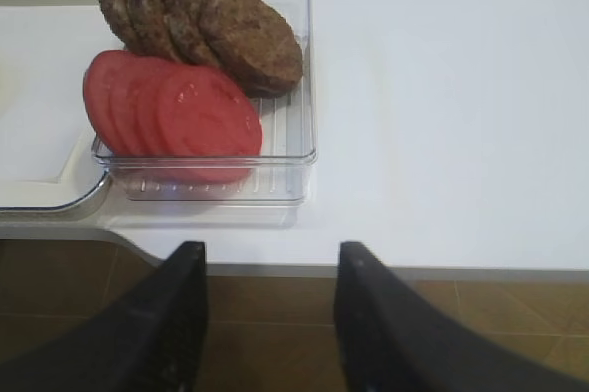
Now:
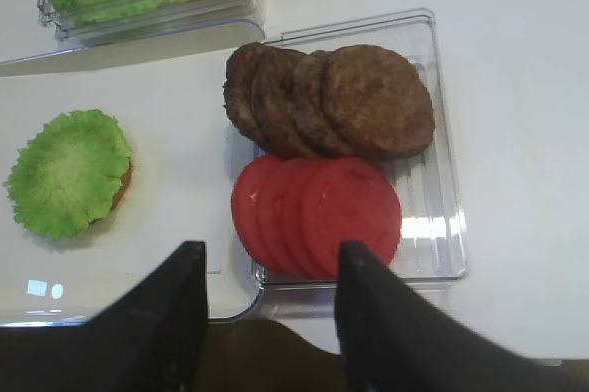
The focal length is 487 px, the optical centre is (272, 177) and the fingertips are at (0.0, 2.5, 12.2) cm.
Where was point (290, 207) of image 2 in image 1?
[147, 91]
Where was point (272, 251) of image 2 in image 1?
[120, 128]
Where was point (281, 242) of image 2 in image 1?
[132, 122]
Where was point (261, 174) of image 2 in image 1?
[120, 60]
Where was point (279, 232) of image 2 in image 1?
[131, 113]
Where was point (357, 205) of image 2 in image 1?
[219, 114]
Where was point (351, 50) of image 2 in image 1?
out of view
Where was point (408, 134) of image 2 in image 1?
[277, 67]
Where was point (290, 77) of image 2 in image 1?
out of view
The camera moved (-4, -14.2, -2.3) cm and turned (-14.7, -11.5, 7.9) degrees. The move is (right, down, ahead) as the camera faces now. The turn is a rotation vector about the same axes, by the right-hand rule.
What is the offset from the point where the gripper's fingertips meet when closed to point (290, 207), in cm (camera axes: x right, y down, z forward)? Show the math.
Same point in image 1: (147, 91)
Lens distortion: small
Corrected for the turn = (147, 91) rotated by (14.7, 11.5, -7.9) degrees = (222, -29)
Parallax in y = -29 − 207 = -236 px
Pixels from centre = -29 − 177 = -206 px
Depth = (focal length × move down − pixels from centre × move ahead) ÷ parallax = (487 × (-14.2) − (-206) × (-2.3)) ÷ (-236) = (-6915.4 − 473.8) ÷ (-236) = -7389.2 ÷ (-236) = 31.3 cm
Right of the camera = (x − centre x) × depth ÷ focal length = (290 − 272) × 31.3 ÷ 487 = 1.2 cm
Down from the camera = (y − centre y) × depth ÷ focal length = (207 − 177) × 31.3 ÷ 487 = 1.9 cm
Offset = (right, down, depth) − fingertips = (1.2, 1.9, 31.3) − (0.0, 2.5, 12.2) = (1.2, -0.6, 19.1) cm
Would closing now pinch that exact spot? no
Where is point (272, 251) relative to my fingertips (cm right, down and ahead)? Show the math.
Same point in image 1: (120, 128)
Lens distortion: small
Corrected for the turn = (120, 128) rotated by (14.7, 11.5, -7.9) degrees = (203, 16)
Parallax in y = 16 − 251 = -235 px
Pixels from centre = 16 − 177 = -161 px
Depth = (focal length × move down − pixels from centre × move ahead) ÷ parallax = (487 × (-14.2) − (-161) × (-2.3)) ÷ (-235) = (-6915.4 − 370.3) ÷ (-235) = -7285.7 ÷ (-235) = 31.0 cm
Right of the camera = (x − centre x) × depth ÷ focal length = (272 − 272) × 31.0 ÷ 487 = 0.0 cm
Down from the camera = (y − centre y) × depth ÷ focal length = (251 − 177) × 31.0 ÷ 487 = 4.7 cm
Offset = (right, down, depth) − fingertips = (0.0, 4.7, 31.0) − (0.0, 2.5, 12.2) = (0.0, 2.2, 18.8) cm
Would closing now pinch that exact spot? no
